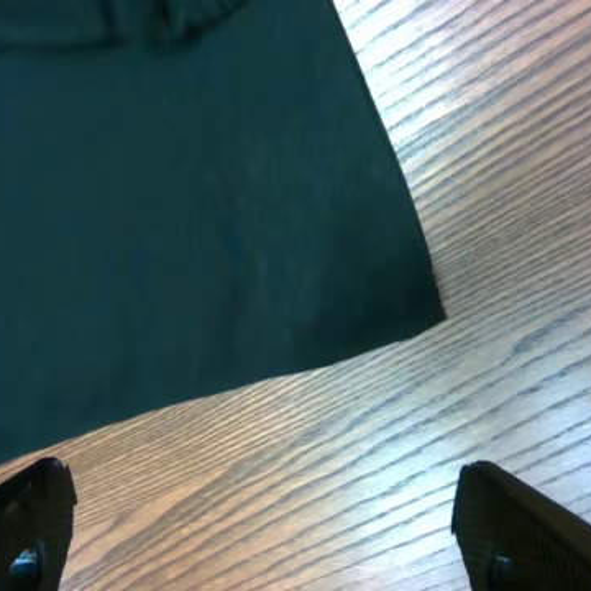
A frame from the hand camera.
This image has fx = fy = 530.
Give me the side offset to the dark fabric at pixel (82,230), measured from the fingertips. I need it in m. Count right as positive. -0.089
Along the approach direction, how far must the gripper still advance to reach the dark fabric at pixel (82,230)? I need it in m. 0.178
